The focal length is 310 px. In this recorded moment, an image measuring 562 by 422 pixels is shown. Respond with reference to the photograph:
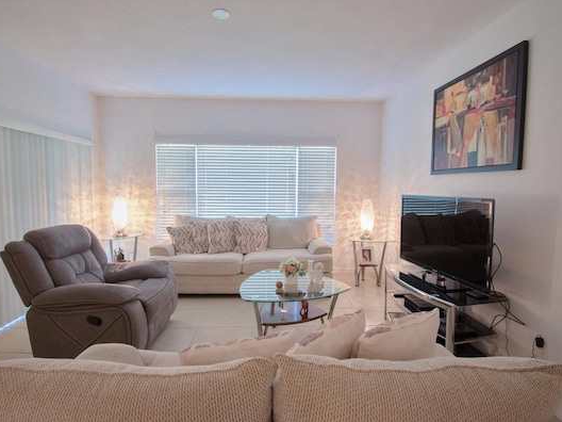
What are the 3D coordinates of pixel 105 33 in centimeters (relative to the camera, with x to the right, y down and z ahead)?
(-147, -148, 253)

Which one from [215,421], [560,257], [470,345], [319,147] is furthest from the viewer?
[319,147]

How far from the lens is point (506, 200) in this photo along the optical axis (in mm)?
2232

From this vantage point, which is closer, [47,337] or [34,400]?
[34,400]

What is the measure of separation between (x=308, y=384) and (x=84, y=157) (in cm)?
435

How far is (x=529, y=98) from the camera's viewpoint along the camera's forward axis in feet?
6.71

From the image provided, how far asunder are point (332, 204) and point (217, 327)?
263 cm

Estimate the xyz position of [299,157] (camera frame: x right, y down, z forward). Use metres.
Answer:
(0.28, -0.82, 4.66)

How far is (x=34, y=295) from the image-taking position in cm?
207

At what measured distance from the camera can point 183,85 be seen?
3.85m

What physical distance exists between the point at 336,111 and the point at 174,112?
2393 millimetres

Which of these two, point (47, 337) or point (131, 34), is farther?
point (131, 34)

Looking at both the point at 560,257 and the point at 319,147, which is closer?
the point at 560,257

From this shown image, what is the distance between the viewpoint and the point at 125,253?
4.52m

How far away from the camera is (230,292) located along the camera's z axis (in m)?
3.63

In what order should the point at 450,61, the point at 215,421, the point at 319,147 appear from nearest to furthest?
the point at 215,421
the point at 450,61
the point at 319,147

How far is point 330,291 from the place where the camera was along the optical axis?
2.57m

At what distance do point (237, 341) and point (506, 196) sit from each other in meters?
2.18

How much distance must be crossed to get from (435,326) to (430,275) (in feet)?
5.31

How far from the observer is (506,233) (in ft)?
7.31

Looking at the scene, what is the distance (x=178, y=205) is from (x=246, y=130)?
4.98 ft

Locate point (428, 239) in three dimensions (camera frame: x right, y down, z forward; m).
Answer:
(1.26, 0.24, 2.65)

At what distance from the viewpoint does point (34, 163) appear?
310cm
